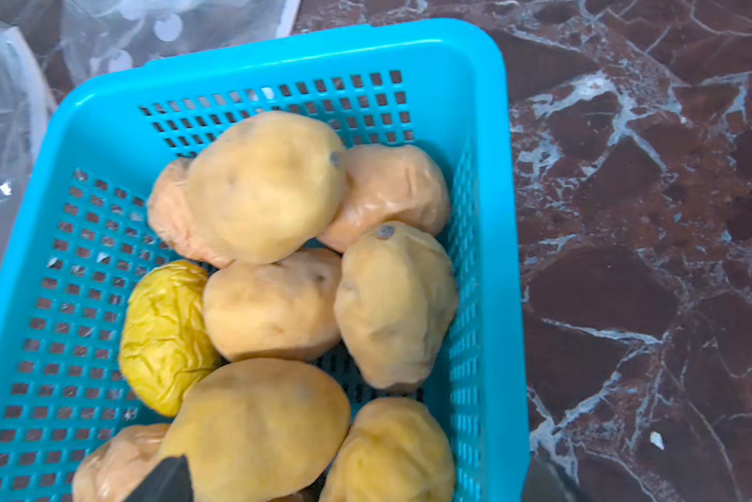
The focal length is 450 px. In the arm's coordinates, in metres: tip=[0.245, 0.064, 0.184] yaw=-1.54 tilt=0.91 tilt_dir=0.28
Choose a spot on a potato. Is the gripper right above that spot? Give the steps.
Potato: at (391, 477)
Going straight down, the gripper lands at: (438, 451)
Gap right in the image ≈ -0.018 m
Gap up in the image ≈ -0.008 m
Image right, in the arm's axes = (cos(yaw), sin(yaw)) = (cos(-1.54), sin(-1.54)) = (0.031, -1.000)
Image up, in the arm's axes = (-sin(yaw), cos(yaw)) = (1.000, 0.031)
Move = gap right × image right + gap up × image up = -0.018 × (0.031, -1.000) + (-0.008) × (1.000, 0.031) = (-0.009, 0.018) m
New position = tip + move = (0.245, 0.064) + (-0.009, 0.018) = (0.236, 0.082) m
Length of the move = √((-0.009)² + 0.018²) = 0.02012 m
Lined up (within 0.02 m)? 0.02012 ≥ 0.02, so no
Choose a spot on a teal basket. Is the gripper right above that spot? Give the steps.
Teal basket: at (409, 82)
Going straight down, the gripper lands at: (438, 451)
Gap right in the image ≈ 0.001 m
Gap up in the image ≈ 0.168 m
Image right, in the arm's axes = (cos(yaw), sin(yaw)) = (cos(-1.54), sin(-1.54)) = (0.031, -1.000)
Image up, in the arm's axes = (-sin(yaw), cos(yaw)) = (1.000, 0.031)
Move = gap right × image right + gap up × image up = 0.001 × (0.031, -1.000) + 0.168 × (1.000, 0.031) = (0.168, 0.004) m
New position = tip + move = (0.245, 0.064) + (0.168, 0.004) = (0.413, 0.068) m
Length of the move = √(0.168² + 0.004²) = 0.168 m
Lined up (within 0.02 m)? 0.168 ≥ 0.02, so no
